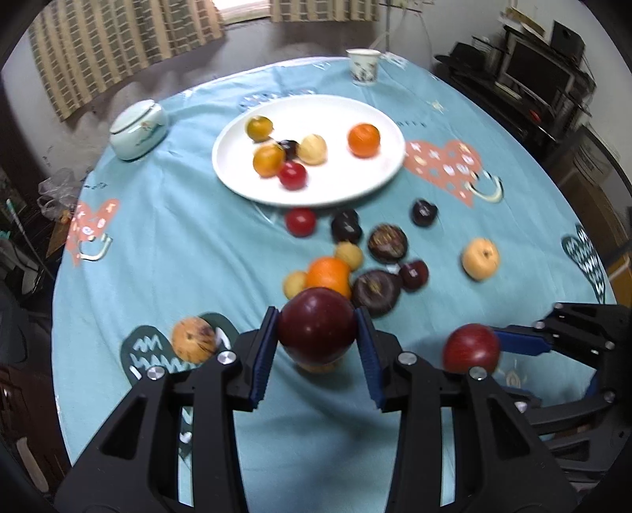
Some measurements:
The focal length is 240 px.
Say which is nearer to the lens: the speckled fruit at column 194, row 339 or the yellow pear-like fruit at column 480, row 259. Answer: the speckled fruit
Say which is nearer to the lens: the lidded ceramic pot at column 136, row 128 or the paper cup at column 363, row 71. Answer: the lidded ceramic pot
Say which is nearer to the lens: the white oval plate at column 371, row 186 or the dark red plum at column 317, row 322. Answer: the dark red plum
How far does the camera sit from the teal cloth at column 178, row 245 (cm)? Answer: 25.2 cm
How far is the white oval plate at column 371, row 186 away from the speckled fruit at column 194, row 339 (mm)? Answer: 221 mm
